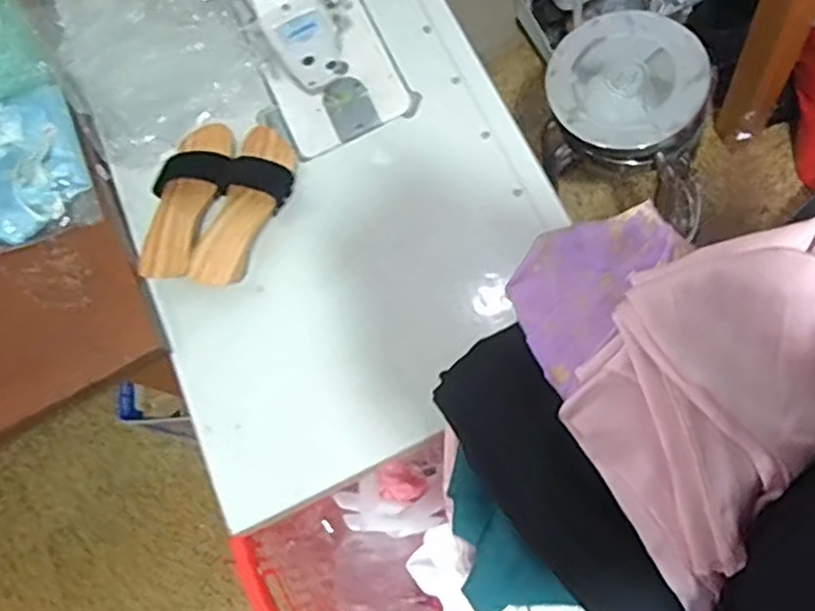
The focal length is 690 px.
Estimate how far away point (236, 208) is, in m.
0.89
